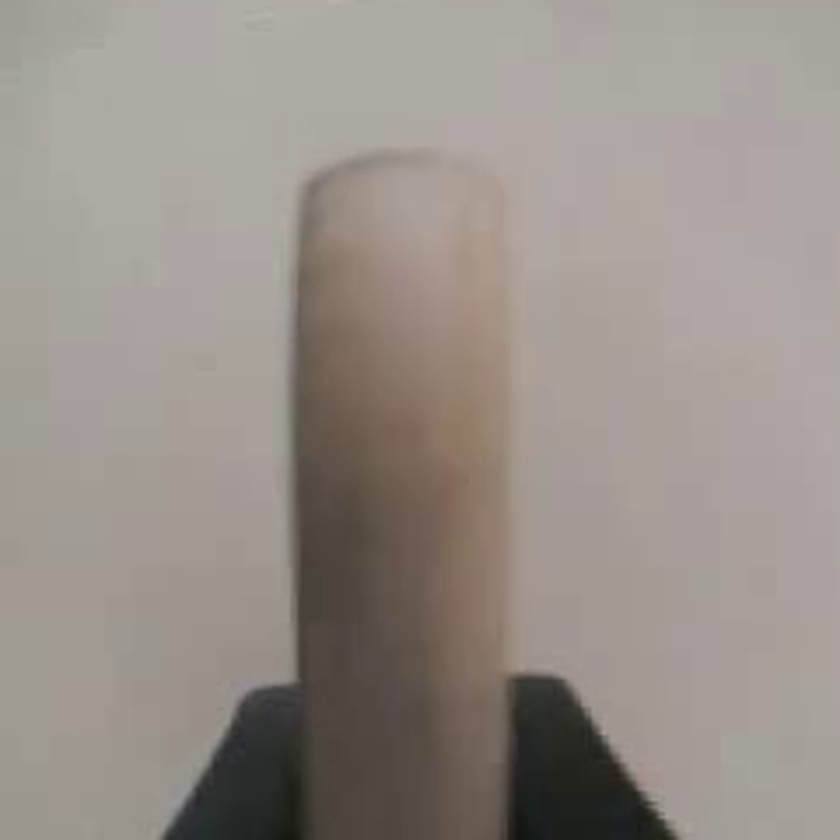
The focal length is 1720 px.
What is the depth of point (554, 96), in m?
0.682
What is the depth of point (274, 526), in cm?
48.9
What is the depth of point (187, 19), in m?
0.814
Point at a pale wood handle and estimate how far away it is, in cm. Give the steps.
Pixel: (404, 267)
Opposite edges: (302, 696), (505, 696)
Size in pixels = 505 − 302 = 203 px
True size ≈ 1.0 cm
Depth = focal length × true size / size in pixels = 1720 × 1.0 / 203 = 8.5 cm
